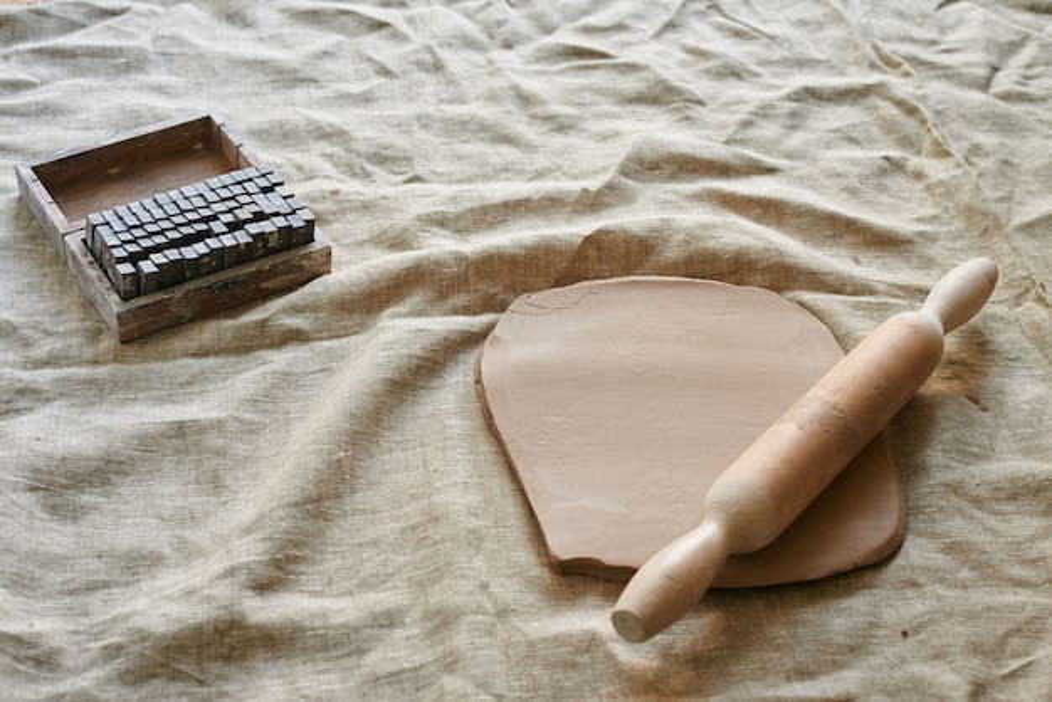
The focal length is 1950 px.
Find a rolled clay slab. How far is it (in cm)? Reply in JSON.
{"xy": [668, 422], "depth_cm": 137.2}
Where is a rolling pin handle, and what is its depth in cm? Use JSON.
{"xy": [671, 583], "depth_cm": 119.0}
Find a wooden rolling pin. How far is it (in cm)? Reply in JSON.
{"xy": [804, 450], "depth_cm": 128.1}
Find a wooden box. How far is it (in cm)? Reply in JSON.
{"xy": [136, 182], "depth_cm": 159.6}
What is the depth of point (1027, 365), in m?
1.484
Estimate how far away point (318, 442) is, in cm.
137.4
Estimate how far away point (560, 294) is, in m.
1.492
